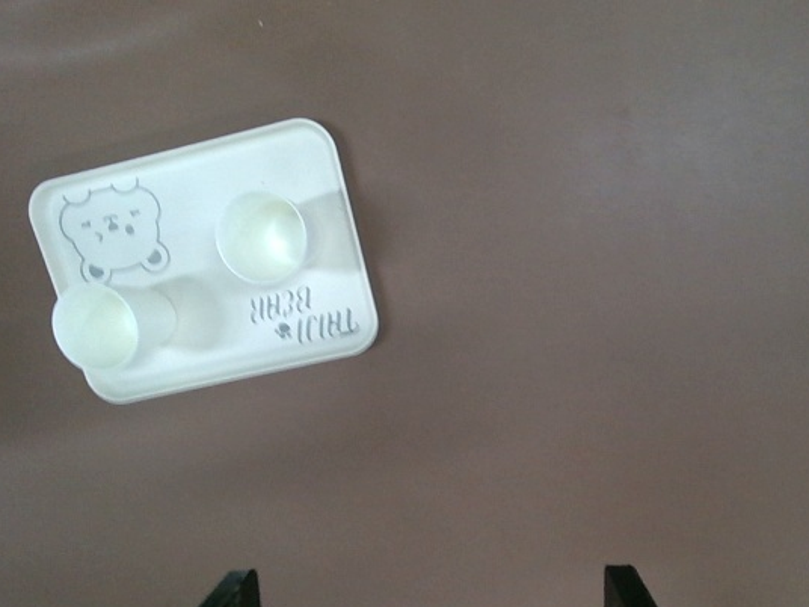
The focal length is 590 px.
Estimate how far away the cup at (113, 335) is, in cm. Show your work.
True size: about 7.0 cm
Edge pixels: (113, 289), (113, 367)
Apparent size = 367 - 289 = 78 px
Depth = focal length * true size / apparent size = 590 * 7.0 / 78 = 52.9 cm
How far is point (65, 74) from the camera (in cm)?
53.9
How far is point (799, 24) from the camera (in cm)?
49.5
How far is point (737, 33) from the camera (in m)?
0.499
